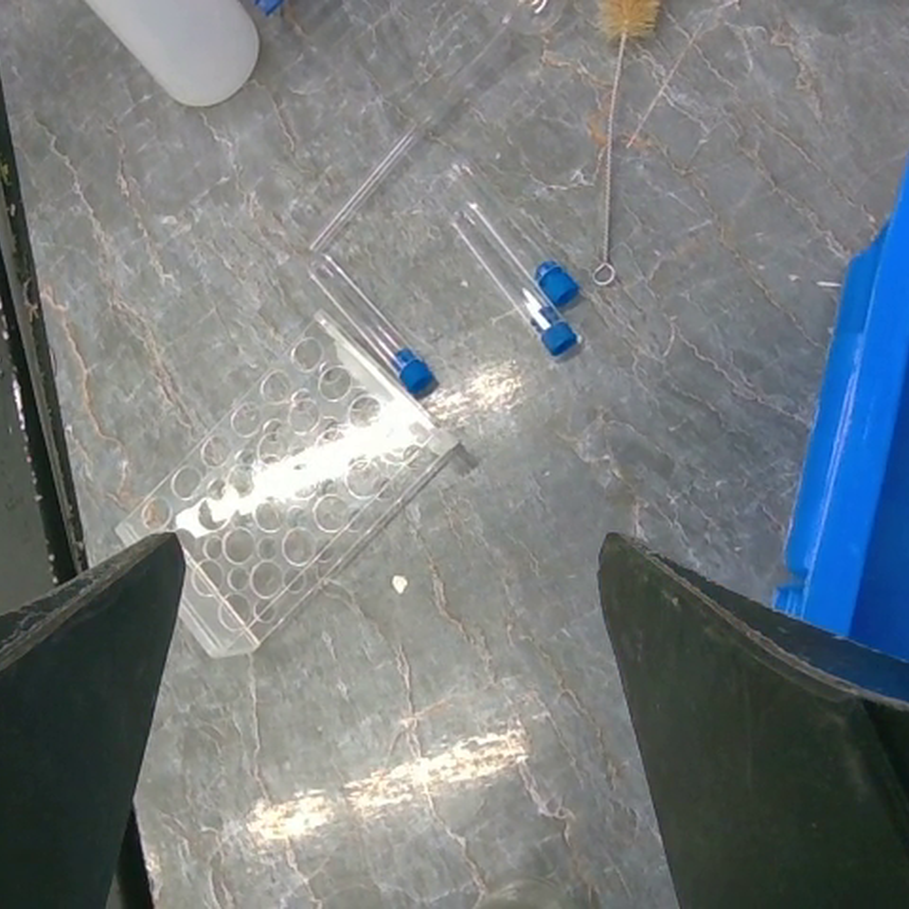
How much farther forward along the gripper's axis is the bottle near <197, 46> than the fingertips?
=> 303 mm
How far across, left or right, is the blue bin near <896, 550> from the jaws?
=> Right by 182 mm
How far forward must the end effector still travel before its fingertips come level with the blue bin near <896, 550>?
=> 64 mm
